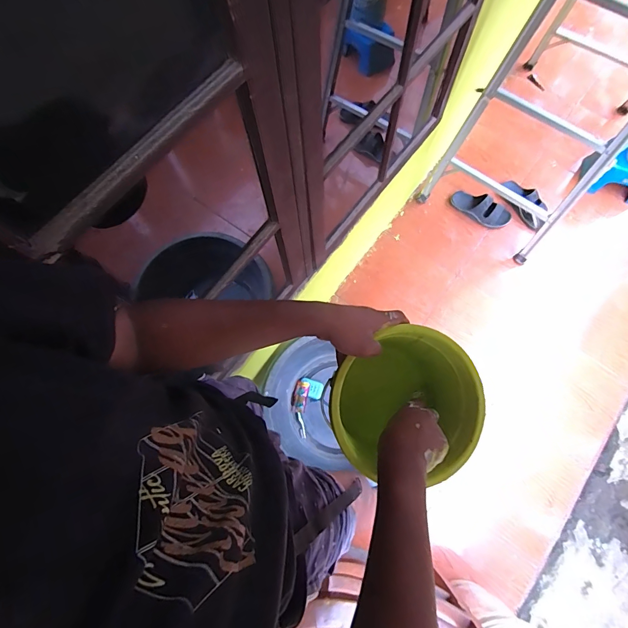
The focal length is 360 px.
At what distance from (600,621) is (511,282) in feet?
4.40

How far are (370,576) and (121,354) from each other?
344 millimetres

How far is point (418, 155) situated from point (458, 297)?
0.67 m

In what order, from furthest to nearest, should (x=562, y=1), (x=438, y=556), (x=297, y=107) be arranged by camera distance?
(x=562, y=1) > (x=438, y=556) > (x=297, y=107)

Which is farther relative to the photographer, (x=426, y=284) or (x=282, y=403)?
(x=426, y=284)

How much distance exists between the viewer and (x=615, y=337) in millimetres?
1648

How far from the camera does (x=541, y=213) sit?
1.55 metres

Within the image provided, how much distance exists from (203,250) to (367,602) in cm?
139.1

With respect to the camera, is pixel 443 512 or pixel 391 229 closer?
pixel 443 512

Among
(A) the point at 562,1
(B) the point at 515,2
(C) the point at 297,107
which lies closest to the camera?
(C) the point at 297,107

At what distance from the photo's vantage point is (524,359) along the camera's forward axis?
5.316ft

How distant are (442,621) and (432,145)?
1674 millimetres

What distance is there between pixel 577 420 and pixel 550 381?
18.5 centimetres

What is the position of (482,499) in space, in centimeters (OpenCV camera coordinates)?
(69.7, 76.8, 146.7)

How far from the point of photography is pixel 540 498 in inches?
55.77

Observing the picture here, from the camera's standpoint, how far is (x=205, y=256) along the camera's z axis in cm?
152.1

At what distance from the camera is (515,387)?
1.57m

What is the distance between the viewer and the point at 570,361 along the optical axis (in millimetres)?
1670

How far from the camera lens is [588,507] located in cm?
142.8

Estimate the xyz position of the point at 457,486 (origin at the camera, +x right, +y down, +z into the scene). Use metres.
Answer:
(0.607, 0.727, 1.500)

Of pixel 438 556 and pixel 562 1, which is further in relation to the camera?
pixel 562 1

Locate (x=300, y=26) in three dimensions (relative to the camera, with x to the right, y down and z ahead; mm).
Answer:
(-17, -368, 454)

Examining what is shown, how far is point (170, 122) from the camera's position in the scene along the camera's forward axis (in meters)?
0.39
